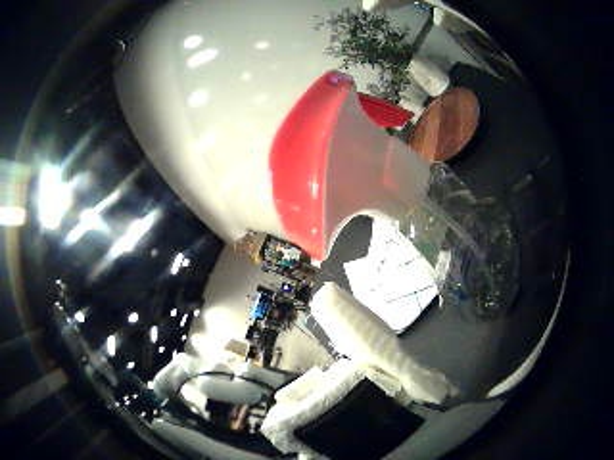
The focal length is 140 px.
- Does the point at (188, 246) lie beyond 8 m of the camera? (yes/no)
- no
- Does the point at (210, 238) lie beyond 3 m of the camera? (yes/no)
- yes
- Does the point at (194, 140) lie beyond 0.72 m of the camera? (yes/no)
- yes
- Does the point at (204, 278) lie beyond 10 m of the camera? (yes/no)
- no
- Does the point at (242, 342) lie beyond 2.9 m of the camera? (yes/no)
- yes
